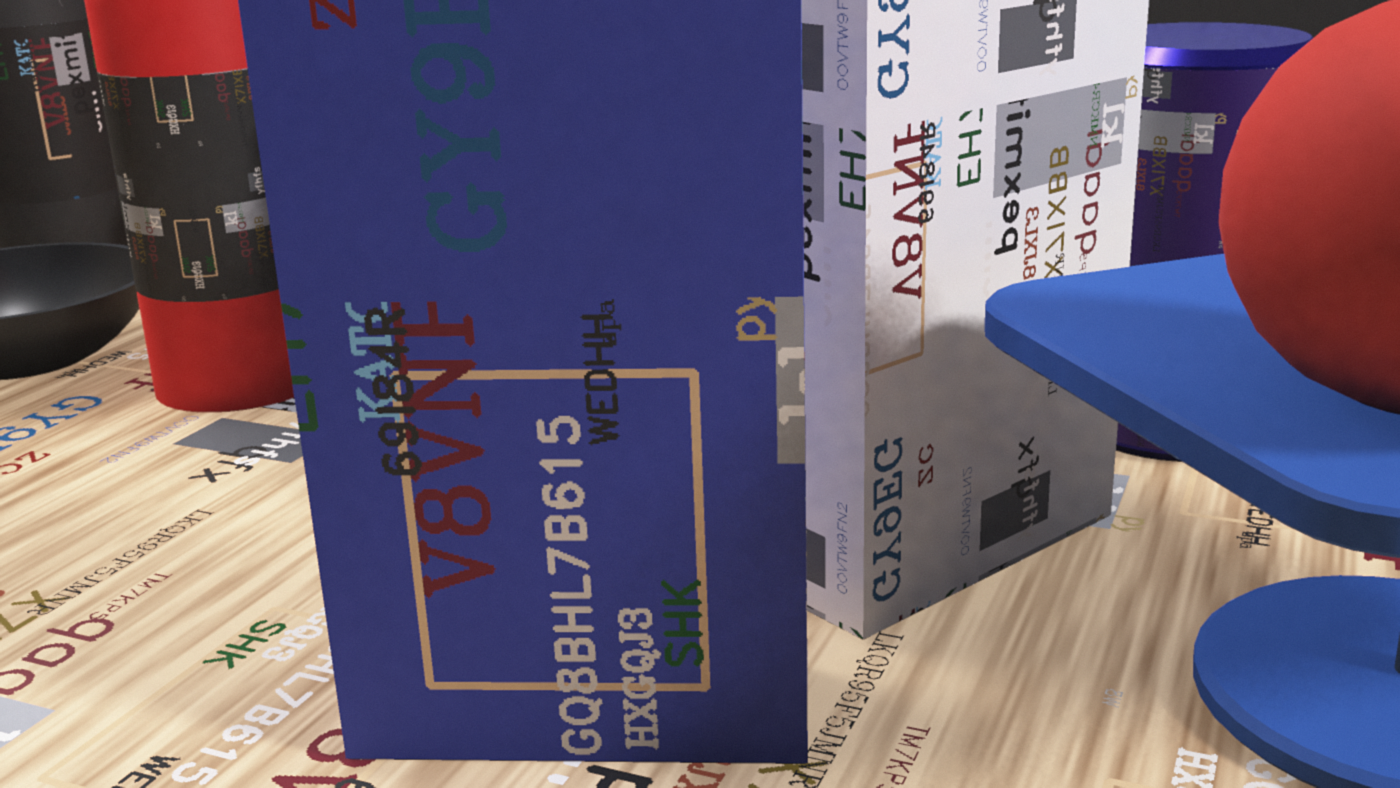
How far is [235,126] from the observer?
0.480 m

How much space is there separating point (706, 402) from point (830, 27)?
8.8cm

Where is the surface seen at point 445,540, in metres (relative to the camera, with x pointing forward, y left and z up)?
(0.292, 0.051, -0.029)

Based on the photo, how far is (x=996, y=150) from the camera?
0.336 m

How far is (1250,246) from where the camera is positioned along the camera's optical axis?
0.238 m

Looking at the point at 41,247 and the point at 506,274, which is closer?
the point at 506,274

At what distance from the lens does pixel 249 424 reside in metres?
0.497

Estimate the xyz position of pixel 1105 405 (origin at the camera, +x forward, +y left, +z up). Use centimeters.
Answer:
(27.2, -7.5, -0.2)

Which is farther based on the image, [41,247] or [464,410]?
[41,247]

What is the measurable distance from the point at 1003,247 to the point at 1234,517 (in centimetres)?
11.9

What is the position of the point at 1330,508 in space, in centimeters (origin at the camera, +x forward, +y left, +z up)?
(22.1, -9.5, -1.7)

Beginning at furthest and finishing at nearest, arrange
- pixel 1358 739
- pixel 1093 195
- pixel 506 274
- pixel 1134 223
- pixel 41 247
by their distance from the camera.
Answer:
1. pixel 41 247
2. pixel 1134 223
3. pixel 1093 195
4. pixel 1358 739
5. pixel 506 274

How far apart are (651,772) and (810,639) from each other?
6.3 centimetres

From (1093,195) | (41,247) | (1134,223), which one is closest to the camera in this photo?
(1093,195)

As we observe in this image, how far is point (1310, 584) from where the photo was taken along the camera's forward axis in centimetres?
35.4

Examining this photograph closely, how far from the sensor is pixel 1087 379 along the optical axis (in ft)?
0.908

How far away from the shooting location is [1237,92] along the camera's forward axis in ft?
1.307

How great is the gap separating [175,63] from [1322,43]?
0.356 meters

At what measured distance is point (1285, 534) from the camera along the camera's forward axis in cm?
39.6

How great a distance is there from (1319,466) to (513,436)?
0.469 feet

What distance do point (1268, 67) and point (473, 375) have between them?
0.244 meters

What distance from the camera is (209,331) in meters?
0.498
